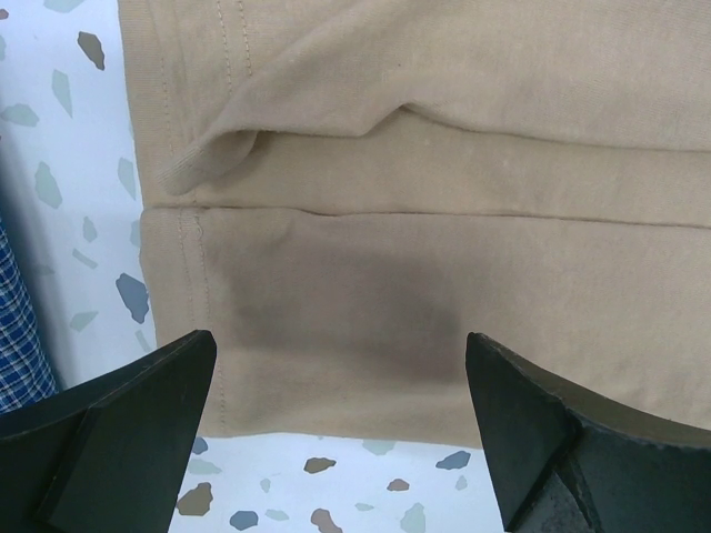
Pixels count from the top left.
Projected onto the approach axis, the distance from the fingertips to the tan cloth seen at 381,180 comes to 4.6 centimeters.
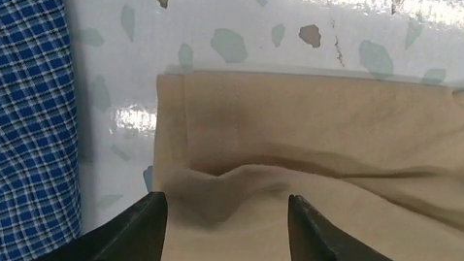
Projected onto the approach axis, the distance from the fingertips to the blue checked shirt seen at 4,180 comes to 1.6 centimeters.
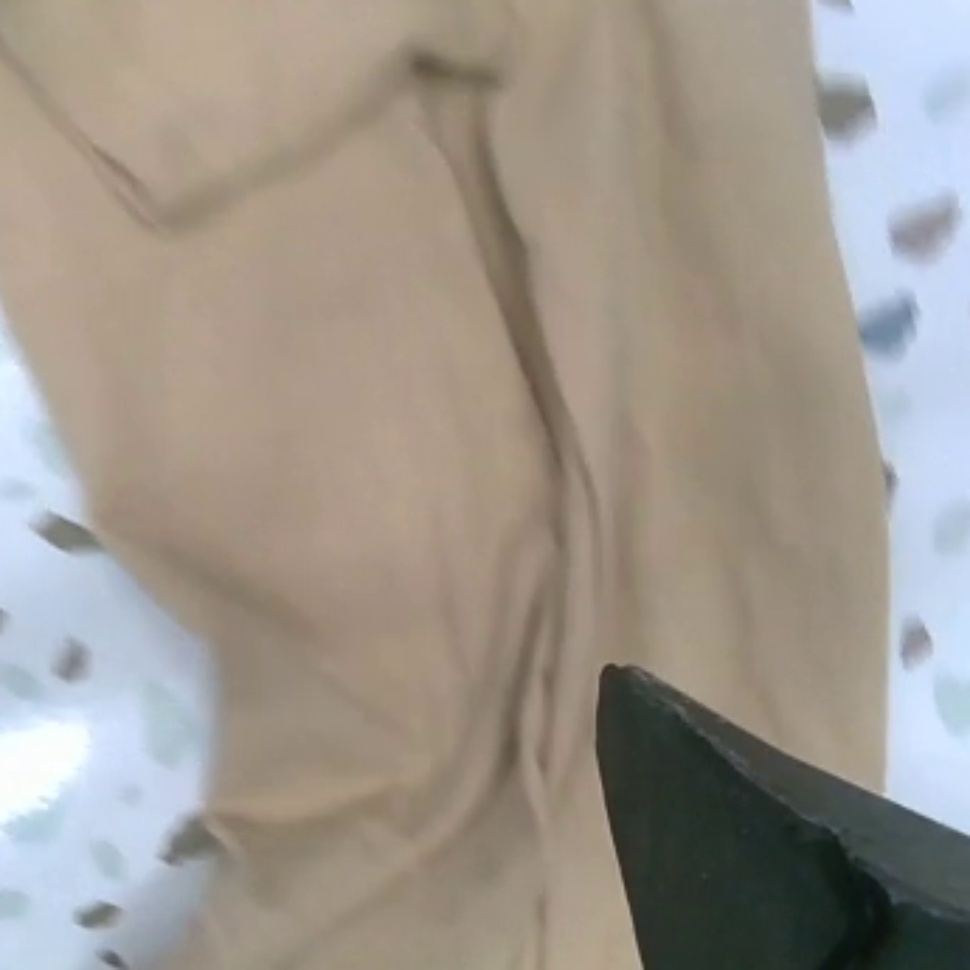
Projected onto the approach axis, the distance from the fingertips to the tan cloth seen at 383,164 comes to 15.3 centimeters.
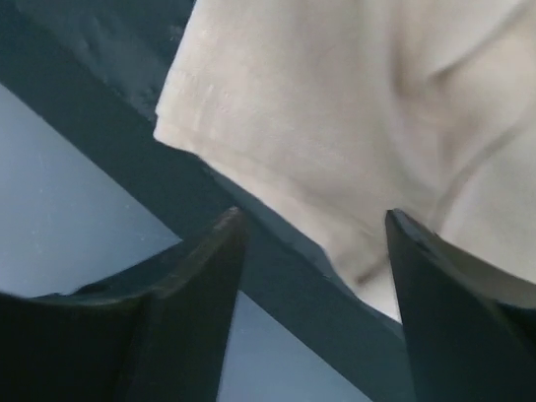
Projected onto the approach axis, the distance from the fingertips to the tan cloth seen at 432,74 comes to 3.7 centimeters.
